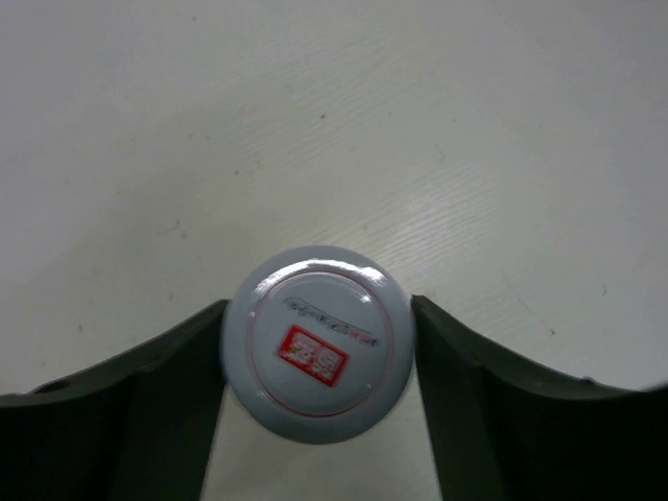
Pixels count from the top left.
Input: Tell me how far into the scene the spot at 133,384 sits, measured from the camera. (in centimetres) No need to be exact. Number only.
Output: 8
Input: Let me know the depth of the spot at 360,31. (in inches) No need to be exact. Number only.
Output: 10
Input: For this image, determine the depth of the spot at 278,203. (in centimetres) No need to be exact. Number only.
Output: 23
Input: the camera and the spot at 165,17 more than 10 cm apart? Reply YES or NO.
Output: YES
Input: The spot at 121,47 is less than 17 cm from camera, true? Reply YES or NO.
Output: NO
